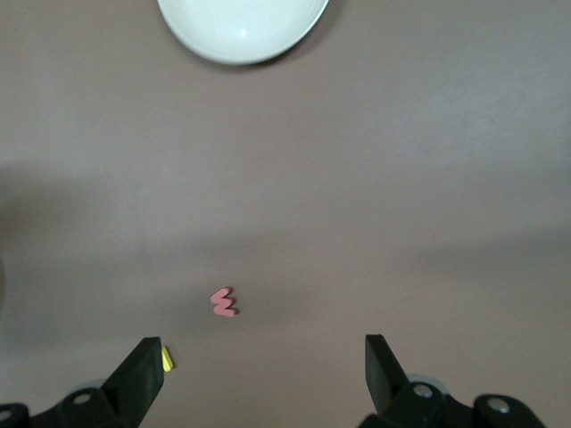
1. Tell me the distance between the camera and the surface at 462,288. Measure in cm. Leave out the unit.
39
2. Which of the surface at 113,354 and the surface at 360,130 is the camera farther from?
surface at 113,354
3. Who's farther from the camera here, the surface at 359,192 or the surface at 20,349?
surface at 20,349
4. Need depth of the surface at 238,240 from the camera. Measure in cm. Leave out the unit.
41
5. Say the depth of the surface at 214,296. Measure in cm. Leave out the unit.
42
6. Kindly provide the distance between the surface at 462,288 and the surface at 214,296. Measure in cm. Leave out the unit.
29
